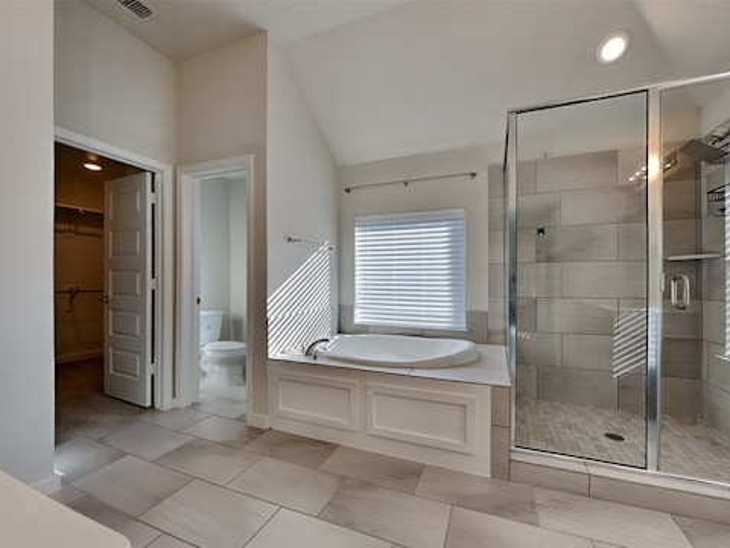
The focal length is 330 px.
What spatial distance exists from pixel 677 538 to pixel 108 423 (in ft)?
11.0

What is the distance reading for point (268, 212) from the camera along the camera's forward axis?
2419mm

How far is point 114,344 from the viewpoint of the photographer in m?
3.00

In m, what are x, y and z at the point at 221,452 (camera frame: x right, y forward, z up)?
(-0.85, 2.08, -1.08)

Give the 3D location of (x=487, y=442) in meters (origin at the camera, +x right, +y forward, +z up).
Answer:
(0.67, 1.73, -0.91)

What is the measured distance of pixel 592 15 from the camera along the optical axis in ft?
6.46

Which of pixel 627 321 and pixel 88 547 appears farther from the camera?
pixel 627 321

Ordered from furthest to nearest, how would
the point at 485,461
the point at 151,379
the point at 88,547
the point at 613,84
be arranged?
the point at 151,379 → the point at 613,84 → the point at 485,461 → the point at 88,547

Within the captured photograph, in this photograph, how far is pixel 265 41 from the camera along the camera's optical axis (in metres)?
2.44

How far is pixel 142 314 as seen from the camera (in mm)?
2778

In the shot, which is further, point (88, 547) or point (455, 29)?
point (455, 29)

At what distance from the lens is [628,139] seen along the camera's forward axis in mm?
2194

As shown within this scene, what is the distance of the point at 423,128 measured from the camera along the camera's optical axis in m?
2.89

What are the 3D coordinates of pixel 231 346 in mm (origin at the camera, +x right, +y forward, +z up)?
(-1339, 3524, -742)

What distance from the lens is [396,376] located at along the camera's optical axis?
1.96 m

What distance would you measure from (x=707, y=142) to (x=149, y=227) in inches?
160

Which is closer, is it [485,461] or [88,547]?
[88,547]

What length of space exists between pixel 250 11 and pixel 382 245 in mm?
2003

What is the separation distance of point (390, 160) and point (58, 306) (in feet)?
14.4

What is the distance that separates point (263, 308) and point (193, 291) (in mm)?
762

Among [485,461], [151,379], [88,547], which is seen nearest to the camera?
[88,547]

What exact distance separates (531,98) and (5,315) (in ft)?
11.2

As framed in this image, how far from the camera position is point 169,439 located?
2.27m
